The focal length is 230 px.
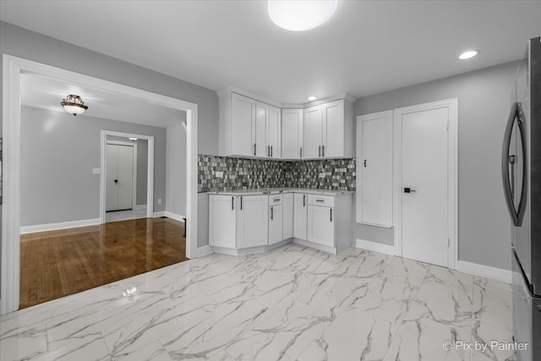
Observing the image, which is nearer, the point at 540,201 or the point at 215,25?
the point at 540,201

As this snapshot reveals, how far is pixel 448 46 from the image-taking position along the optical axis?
214 centimetres

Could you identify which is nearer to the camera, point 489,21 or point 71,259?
point 489,21

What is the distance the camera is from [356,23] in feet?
5.96

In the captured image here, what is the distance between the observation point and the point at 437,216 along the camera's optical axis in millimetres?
2852

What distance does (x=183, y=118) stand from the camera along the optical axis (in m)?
5.12

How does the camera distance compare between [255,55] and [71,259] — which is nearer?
[255,55]

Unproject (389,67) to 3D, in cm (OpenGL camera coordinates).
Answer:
(134, 128, -255)

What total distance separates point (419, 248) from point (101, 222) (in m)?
6.11

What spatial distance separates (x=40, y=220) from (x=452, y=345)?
635 centimetres

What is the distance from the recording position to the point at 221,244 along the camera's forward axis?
3160 mm

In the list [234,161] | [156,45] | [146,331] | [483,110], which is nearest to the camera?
[146,331]

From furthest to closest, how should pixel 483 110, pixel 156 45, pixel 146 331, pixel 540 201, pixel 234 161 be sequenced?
pixel 234 161, pixel 483 110, pixel 156 45, pixel 146 331, pixel 540 201

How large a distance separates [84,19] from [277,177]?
3348 mm

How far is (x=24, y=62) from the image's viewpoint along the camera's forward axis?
1.90m

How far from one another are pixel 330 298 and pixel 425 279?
1207 mm

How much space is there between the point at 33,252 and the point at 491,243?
5860 mm

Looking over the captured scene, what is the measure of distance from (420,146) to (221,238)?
295cm

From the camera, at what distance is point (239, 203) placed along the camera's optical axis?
3.09m

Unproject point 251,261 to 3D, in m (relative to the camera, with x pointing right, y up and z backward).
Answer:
(-0.25, -1.06, -2.96)

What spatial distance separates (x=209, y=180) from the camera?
330cm

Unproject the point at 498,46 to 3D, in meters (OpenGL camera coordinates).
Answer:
(2.14, 1.26, -2.13)

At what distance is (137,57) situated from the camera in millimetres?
2396
